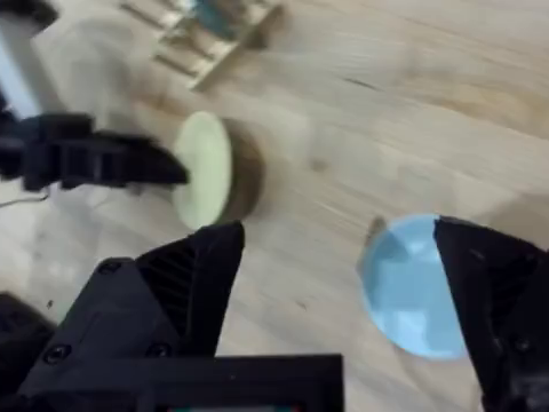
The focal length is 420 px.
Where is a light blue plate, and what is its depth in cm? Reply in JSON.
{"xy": [408, 302], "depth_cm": 35.1}
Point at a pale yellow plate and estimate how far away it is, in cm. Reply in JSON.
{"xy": [203, 150], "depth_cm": 40.6}
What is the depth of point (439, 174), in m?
0.352
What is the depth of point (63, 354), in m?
0.113
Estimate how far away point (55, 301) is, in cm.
50.0
